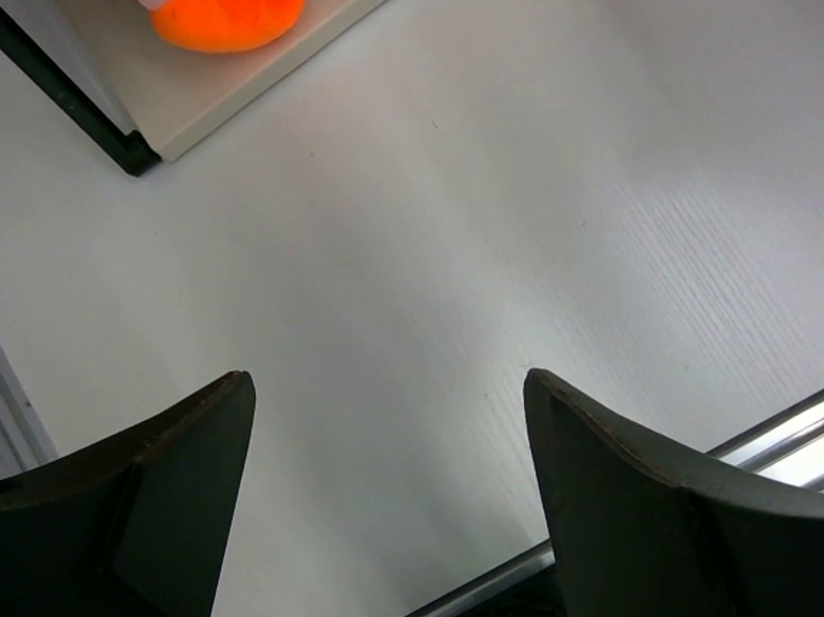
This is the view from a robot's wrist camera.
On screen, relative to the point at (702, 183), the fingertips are lower.
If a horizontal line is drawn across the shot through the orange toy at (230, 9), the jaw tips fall below it.
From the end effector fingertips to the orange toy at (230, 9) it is 25.5 centimeters.
